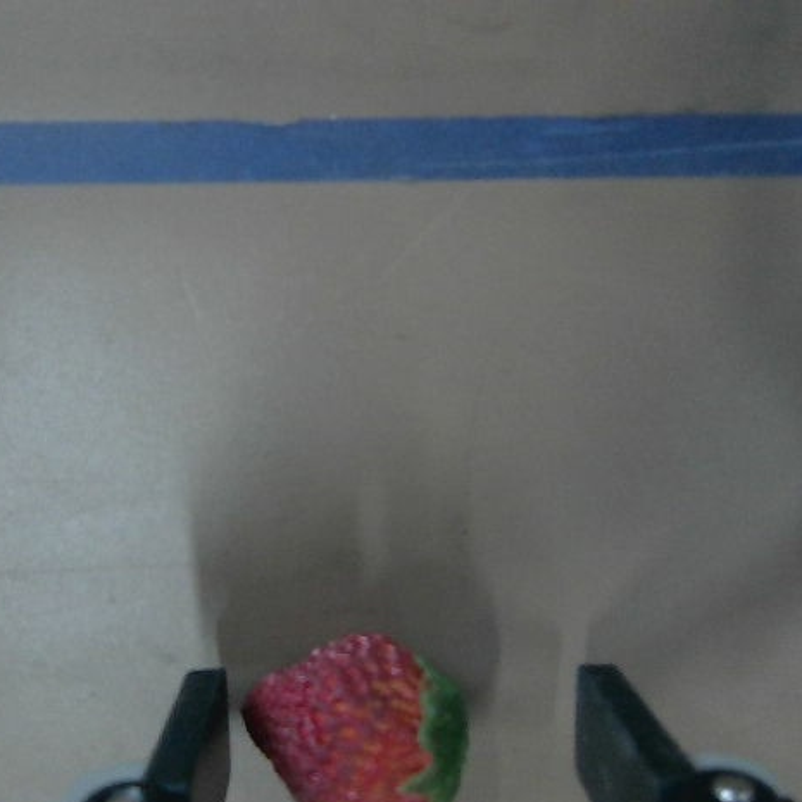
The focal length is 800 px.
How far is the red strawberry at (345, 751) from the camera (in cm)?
13.4
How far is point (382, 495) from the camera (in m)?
0.147
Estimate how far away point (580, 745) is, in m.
0.151
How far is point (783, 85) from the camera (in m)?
0.131
